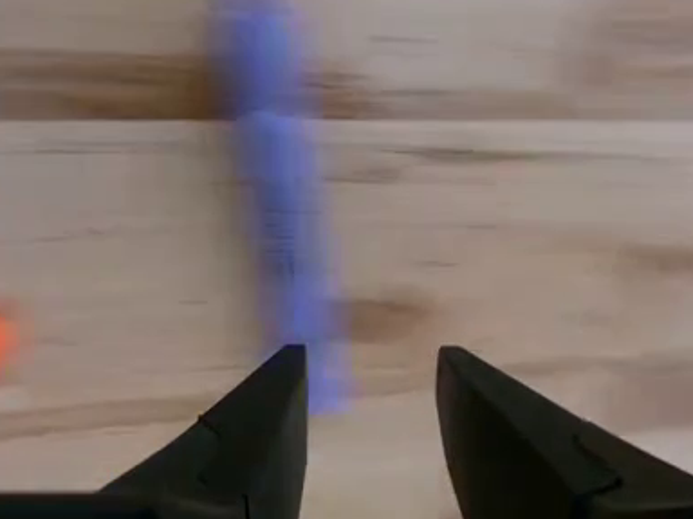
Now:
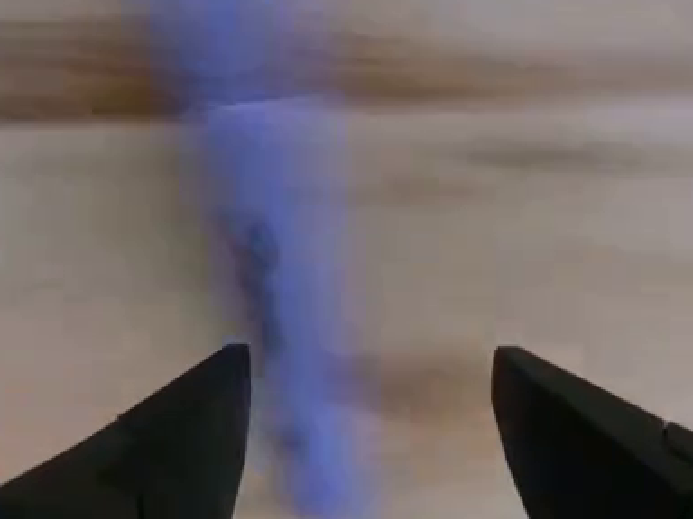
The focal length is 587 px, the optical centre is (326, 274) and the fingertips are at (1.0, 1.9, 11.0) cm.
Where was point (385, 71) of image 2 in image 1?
[342, 95]
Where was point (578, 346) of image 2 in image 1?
[476, 288]
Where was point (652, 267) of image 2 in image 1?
[523, 232]
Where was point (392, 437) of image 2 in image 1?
[358, 351]
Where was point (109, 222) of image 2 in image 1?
[157, 186]
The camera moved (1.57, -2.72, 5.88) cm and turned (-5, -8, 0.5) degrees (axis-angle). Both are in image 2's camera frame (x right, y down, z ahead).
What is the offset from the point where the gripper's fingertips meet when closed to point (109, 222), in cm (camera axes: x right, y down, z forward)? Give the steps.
Same point in image 1: (157, 186)
Lens distortion: small
Corrected for the turn = (157, 186) rotated by (5, 8, -0.5) degrees = (240, 137)
Shift in x = 240 - 109 = 131 px
Pixels from centre = 240 - 326 = -86 px
Depth = (focal length · move right - pixels from centre · move ahead) / shift = (587 · 1.57 - (-86) · 5.88) / 131 = (921.59 - (-505.68)) / 131 = 1427.27 / 131 = 10.9 cm
Right of the camera = (x - centre x) · depth / focal length = (109 - 326) · 10.9 / 587 = -4.0 cm
Down from the camera = (y - centre y) · depth / focal length = (222 - 274) · 10.9 / 587 = -1.0 cm
From the fingertips = (right, down, depth) - fingertips = (-4.0, -1.0, 10.9) - (1.0, 1.9, 11.0) = (-5.0, -2.9, -0.1) cm
Would closing now pinch that exact spot? no
